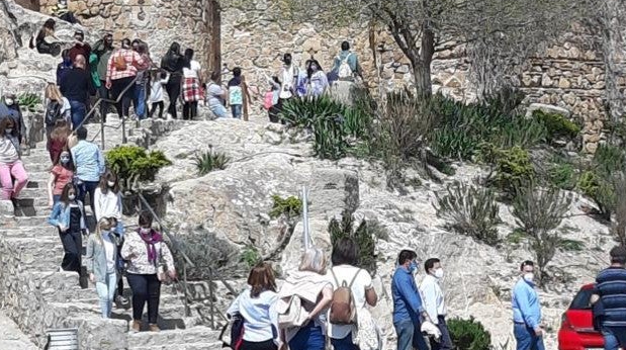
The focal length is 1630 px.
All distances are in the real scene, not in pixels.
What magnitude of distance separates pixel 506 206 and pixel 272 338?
1292 cm

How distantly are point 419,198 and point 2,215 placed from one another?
23.2 feet

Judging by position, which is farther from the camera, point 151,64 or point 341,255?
point 151,64

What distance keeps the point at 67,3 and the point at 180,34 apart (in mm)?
2554

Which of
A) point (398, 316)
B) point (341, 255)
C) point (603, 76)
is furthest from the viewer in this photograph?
point (603, 76)

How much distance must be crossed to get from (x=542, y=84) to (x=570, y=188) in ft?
20.5

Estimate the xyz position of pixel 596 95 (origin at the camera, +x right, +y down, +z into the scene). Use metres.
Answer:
(5.62, -1.59, 32.89)

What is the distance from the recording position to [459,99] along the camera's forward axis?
31480mm

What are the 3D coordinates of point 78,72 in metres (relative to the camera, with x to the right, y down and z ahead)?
(-3.35, -1.46, 23.15)

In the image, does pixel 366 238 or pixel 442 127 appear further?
pixel 442 127

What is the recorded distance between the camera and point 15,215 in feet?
66.9

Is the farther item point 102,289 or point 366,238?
point 366,238

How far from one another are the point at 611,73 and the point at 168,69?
1021 cm

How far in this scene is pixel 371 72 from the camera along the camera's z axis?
107ft

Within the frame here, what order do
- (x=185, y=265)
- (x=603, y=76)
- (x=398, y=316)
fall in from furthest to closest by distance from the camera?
(x=603, y=76), (x=185, y=265), (x=398, y=316)

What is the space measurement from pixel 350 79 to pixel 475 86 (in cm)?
338

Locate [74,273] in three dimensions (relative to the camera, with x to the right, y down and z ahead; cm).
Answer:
(-277, 115, 1887)

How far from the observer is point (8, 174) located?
20.7 meters

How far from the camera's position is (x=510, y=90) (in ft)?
97.6

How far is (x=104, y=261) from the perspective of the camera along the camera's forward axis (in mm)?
18217

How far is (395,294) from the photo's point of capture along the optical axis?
17.1 m

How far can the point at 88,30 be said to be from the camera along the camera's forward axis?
32371 millimetres

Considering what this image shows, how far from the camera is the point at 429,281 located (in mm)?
17667
